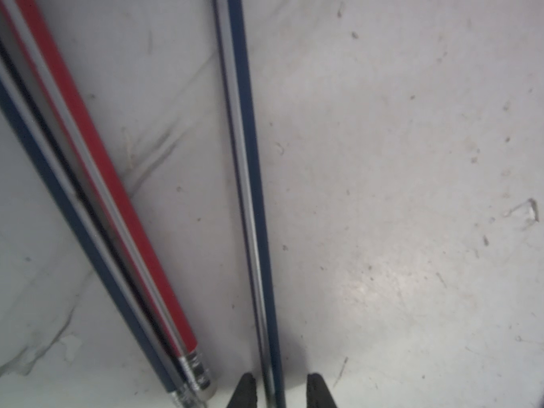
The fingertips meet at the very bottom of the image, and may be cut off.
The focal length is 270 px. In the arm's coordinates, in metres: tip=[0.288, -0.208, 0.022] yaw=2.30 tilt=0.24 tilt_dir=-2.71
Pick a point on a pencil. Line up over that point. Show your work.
Pencil: at (229, 17)
Going straight down, the gripper lands at: (286, 378)
Offset right in the picture: about -0.014 m
Offset up in the picture: about 0.105 m
Picture right, in the arm's axes = (cos(yaw), sin(yaw)) = (cos(2.30), sin(2.30)) = (-0.666, 0.746)
Picture up, in the arm's axes = (-sin(yaw), cos(yaw)) = (-0.746, -0.666)
Move = offset right * picture right + offset up * picture up = -0.014 * (-0.666, 0.746) + 0.105 * (-0.746, -0.666) = (-0.069, -0.080) m
Goal = tip + move = (0.288, -0.208) + (-0.069, -0.080) = (0.219, -0.288) m
Distance to move = sqrt((-0.069)^2 + (-0.080)^2) = 0.106 m
Lined up before moving (within 0.02 m)? 0.106 >= 0.02, so no
